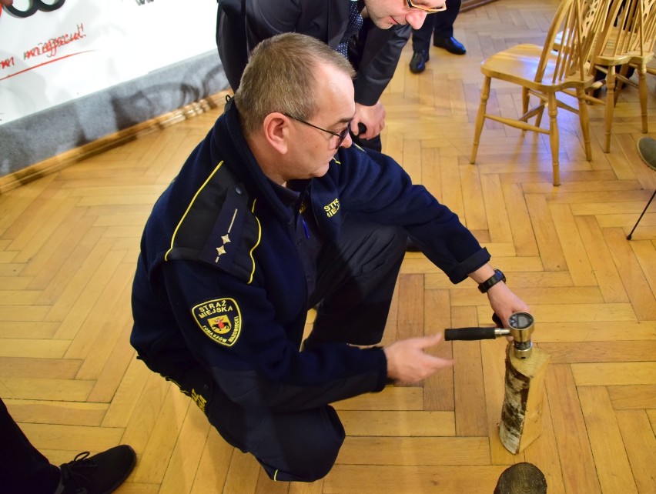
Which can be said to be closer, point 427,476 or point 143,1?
point 427,476

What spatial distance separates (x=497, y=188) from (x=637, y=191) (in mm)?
602

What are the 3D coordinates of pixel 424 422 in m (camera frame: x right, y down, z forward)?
(0.30, 0.55, 1.82)

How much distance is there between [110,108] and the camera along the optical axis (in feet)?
11.0

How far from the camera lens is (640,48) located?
2.69 metres

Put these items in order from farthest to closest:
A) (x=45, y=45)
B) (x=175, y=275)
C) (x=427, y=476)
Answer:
(x=45, y=45), (x=427, y=476), (x=175, y=275)

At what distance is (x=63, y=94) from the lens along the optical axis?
3.18 meters

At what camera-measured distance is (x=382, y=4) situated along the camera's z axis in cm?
182

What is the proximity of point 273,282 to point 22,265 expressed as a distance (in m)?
1.77

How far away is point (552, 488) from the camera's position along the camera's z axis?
1.60 m

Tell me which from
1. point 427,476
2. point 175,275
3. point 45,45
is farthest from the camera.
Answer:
point 45,45

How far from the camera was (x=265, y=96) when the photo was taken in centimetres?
125

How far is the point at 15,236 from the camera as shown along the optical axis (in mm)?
2824

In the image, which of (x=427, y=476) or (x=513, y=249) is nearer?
(x=427, y=476)

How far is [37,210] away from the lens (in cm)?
300

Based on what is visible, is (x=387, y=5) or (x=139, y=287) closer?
(x=139, y=287)

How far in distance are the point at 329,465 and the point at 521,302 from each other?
0.68 meters

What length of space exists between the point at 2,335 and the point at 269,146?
1637 millimetres

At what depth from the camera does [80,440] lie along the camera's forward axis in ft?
6.23

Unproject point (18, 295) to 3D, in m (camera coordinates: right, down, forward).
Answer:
(-1.31, 0.21, 2.47)

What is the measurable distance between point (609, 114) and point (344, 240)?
1759 millimetres

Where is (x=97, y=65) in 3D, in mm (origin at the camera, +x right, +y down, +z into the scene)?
(-1279, -1010, 3227)

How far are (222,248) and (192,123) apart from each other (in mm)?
2565
